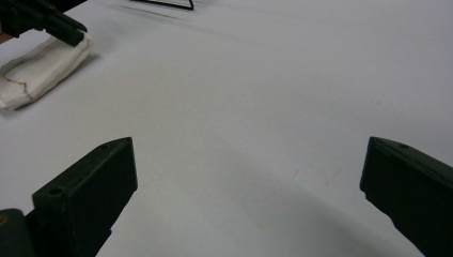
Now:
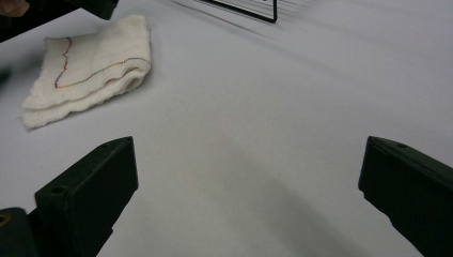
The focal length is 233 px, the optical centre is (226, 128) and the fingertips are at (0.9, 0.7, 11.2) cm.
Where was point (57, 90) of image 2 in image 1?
[8, 84]
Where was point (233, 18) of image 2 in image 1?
[158, 10]
